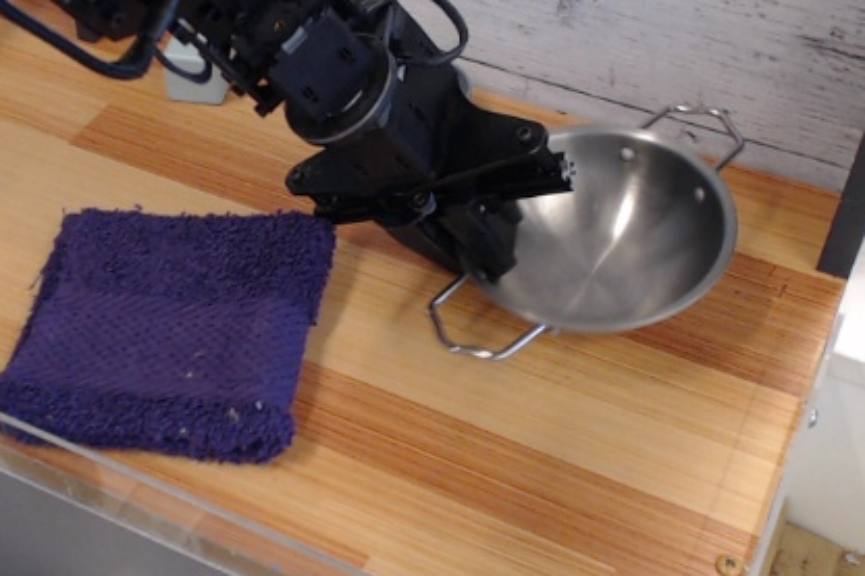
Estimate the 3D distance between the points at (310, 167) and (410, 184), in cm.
4.7
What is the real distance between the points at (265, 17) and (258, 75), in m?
0.018
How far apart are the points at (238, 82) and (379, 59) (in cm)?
5.0
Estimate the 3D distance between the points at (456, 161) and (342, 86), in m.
0.054
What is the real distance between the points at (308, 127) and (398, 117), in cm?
2.9
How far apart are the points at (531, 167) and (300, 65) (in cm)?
9.4
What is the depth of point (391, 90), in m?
0.390
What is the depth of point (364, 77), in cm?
39.0
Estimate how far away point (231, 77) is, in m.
0.367
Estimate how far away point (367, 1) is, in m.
0.414
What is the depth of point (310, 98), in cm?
38.3
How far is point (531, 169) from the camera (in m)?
0.425
